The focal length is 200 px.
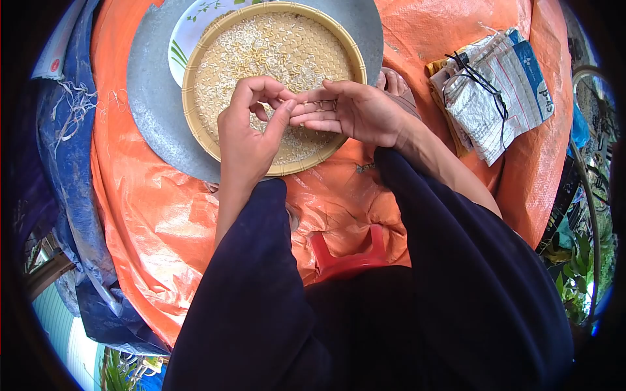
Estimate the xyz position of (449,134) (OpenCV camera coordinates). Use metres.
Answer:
(0.326, -0.138, 0.415)

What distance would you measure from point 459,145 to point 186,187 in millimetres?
675

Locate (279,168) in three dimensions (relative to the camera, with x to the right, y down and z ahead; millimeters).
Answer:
(-70, -36, 338)

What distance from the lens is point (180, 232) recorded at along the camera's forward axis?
1.483 ft

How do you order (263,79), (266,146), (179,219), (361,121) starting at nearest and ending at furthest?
(263,79)
(266,146)
(361,121)
(179,219)

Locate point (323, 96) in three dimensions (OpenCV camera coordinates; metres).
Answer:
(0.005, -0.126, 0.253)

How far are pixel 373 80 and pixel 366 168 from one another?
0.206 metres

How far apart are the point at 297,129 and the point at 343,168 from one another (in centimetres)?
15.7

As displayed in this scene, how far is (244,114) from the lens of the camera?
173 mm

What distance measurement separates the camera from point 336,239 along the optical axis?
1.760 feet

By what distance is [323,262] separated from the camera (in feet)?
1.542

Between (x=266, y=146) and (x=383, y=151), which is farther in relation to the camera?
(x=383, y=151)

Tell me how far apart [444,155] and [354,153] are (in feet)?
0.650

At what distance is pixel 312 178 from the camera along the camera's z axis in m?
0.426

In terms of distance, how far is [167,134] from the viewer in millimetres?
306

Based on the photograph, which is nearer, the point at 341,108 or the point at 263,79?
the point at 263,79

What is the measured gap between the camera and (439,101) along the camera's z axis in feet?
1.188

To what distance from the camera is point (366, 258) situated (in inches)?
18.69

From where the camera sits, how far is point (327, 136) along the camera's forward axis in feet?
1.066

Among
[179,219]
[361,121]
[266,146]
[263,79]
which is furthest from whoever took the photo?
[179,219]

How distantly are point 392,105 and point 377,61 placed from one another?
0.122m

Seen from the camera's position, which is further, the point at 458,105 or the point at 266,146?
the point at 458,105

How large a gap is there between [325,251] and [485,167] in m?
0.517
